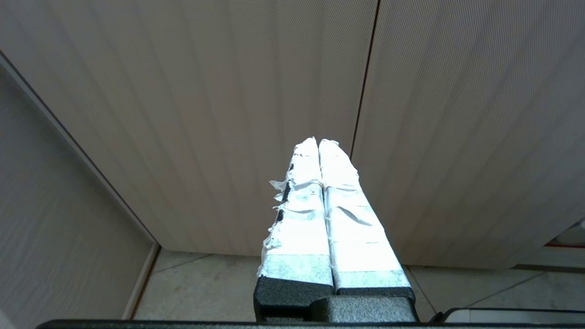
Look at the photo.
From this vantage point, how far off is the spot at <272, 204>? I'd say 55.9 cm.
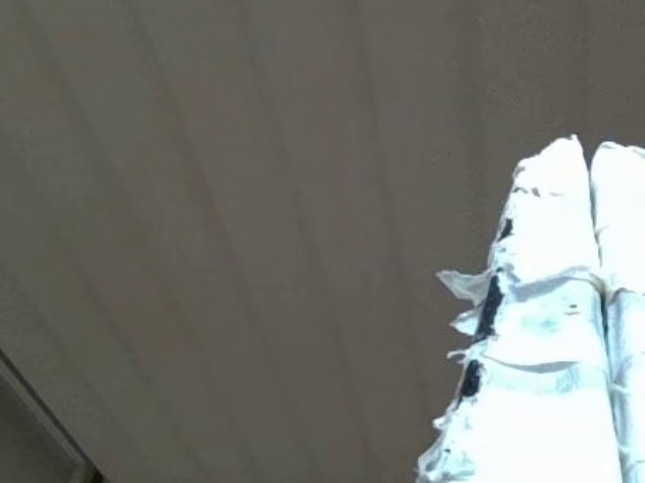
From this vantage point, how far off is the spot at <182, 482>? I'd say 78.4 cm.
